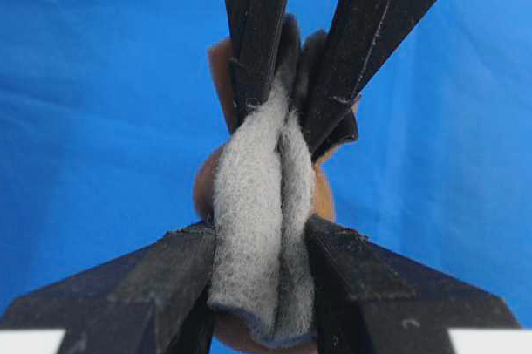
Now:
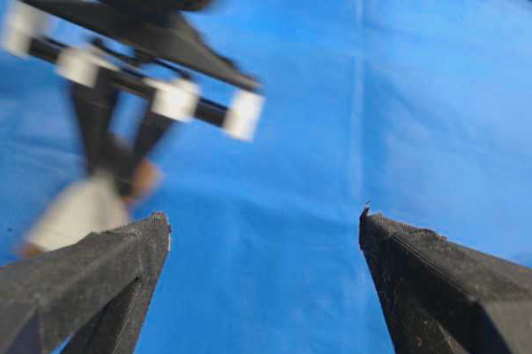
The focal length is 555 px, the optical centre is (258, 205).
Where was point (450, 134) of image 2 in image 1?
[523, 85]
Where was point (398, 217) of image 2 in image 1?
[445, 200]
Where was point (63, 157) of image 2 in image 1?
[30, 107]
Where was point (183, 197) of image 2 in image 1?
[181, 167]
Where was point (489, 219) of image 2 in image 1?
out of view
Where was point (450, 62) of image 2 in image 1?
out of view
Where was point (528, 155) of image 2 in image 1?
out of view
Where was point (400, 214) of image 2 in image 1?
[449, 196]
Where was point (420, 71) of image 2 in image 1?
out of view
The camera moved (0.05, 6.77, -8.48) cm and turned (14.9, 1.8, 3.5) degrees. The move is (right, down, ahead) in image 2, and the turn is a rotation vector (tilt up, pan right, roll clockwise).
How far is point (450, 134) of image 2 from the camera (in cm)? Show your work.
In image 1: (523, 85)
Lens distortion: small
With the camera's turn undone = (523, 85) rotated by (-14.9, -1.8, -3.5) degrees = (492, 217)
Disparity in y = 217 − 134 = 83 px
Pixels from centre = 217 − 205 = 12 px
Depth = (focal length × move down − pixels from centre × move ahead) / disparity = (555 × 6.77 − 12 × (-8.48)) / 83 = (3757.35 − (-101.76)) / 83 = 3859.11 / 83 = 46.5 cm
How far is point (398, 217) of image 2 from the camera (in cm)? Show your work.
In image 1: (445, 200)
Lens distortion: small
With the camera's turn undone = (445, 200) rotated by (-14.9, -1.8, -3.5) degrees = (435, 335)
Disparity in y = 335 − 217 = 118 px
Pixels from centre = 335 − 205 = 130 px
Depth = (focal length × move down − pixels from centre × move ahead) / disparity = (555 × 6.77 − 130 × (-8.48)) / 118 = (3757.35 − (-1102.4)) / 118 = 4859.75 / 118 = 41.2 cm
